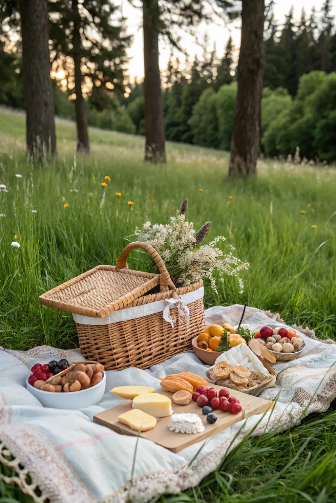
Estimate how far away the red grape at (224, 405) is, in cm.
236.3
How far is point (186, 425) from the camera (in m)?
2.160
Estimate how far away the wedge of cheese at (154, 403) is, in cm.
231.8
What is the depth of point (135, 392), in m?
2.475
